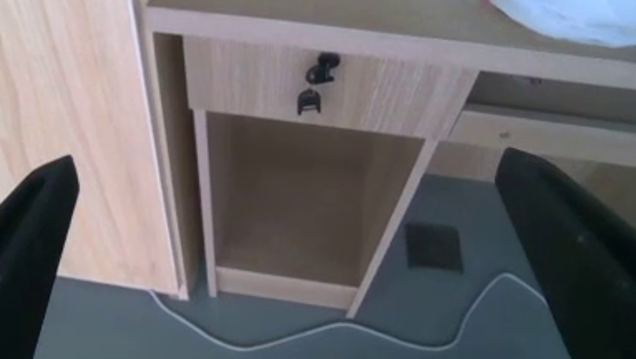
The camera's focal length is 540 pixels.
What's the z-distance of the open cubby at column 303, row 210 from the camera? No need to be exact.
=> 111 centimetres
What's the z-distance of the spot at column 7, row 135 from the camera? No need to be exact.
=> 67 centimetres
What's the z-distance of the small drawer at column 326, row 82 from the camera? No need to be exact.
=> 56 centimetres
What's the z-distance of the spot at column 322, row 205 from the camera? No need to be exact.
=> 112 centimetres
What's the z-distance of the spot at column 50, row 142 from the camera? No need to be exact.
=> 68 centimetres
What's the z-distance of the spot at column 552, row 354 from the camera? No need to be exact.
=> 116 centimetres
